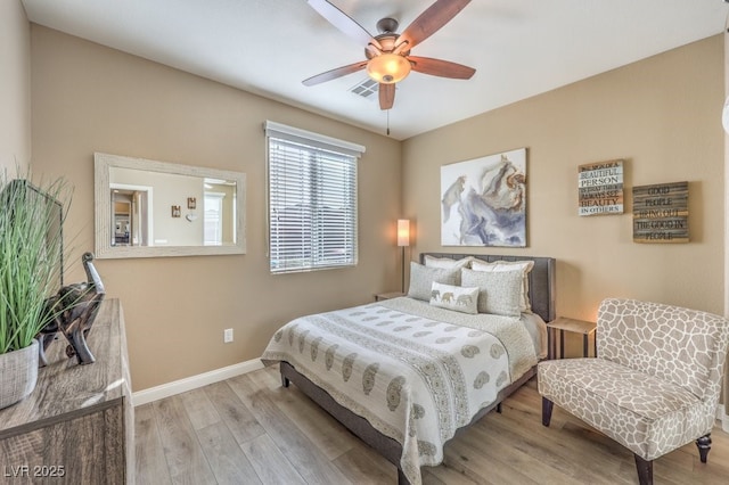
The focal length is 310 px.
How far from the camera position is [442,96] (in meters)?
3.07

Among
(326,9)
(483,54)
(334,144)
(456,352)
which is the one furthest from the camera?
(334,144)

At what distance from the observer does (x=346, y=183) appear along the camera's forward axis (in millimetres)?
3863

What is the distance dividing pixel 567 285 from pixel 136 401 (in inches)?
153

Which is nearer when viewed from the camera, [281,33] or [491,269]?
[281,33]

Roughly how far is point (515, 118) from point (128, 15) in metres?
3.39

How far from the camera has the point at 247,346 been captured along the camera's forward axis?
3020 millimetres

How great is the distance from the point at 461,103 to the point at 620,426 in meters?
2.96

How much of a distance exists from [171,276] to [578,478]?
3107mm

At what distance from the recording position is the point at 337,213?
378 centimetres

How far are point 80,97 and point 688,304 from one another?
475cm

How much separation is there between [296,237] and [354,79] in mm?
1687

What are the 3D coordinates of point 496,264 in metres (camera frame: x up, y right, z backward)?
(-0.23, 1.34, -3.12)

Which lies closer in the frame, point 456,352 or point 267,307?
point 456,352

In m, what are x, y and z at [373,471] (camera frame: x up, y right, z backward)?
(-1.32, 0.05, -1.76)

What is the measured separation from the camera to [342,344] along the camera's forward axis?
2119 mm

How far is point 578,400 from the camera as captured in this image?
187 centimetres

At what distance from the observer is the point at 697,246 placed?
2.28 m

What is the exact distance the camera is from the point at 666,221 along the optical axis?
238 centimetres

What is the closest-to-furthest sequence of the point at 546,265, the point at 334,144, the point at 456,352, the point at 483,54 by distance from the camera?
the point at 456,352, the point at 483,54, the point at 546,265, the point at 334,144

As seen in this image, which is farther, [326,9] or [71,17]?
[71,17]

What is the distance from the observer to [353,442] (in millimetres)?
2004

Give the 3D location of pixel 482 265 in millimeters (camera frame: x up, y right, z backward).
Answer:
(-244, 1229, -3186)
